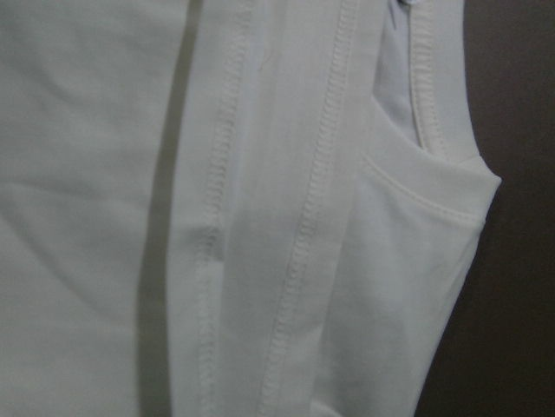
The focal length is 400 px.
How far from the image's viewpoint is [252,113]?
0.523 feet

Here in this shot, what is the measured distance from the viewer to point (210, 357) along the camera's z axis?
5.78 inches

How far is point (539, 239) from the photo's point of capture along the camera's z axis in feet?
0.617

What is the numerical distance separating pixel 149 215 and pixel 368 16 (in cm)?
12.4

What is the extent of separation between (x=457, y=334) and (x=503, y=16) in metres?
0.153

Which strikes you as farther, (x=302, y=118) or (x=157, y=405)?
(x=302, y=118)

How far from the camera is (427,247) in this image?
171 millimetres

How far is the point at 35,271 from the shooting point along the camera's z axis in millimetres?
136

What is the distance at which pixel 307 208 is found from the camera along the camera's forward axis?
0.160 meters

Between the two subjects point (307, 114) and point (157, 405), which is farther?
point (307, 114)

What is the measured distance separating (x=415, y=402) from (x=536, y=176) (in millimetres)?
118

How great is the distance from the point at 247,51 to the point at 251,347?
0.115 metres

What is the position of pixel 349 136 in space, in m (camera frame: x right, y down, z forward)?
(0.030, -0.029, 0.168)

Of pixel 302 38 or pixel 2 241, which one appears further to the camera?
pixel 302 38

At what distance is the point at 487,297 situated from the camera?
0.586ft

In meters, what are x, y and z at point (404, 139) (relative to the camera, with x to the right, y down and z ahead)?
(0.055, -0.029, 0.174)

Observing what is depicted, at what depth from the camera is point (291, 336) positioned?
154 millimetres

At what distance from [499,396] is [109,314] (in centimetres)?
16.7

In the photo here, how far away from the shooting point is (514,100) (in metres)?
0.191

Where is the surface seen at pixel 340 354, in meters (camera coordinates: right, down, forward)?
(0.024, 0.058, 0.158)
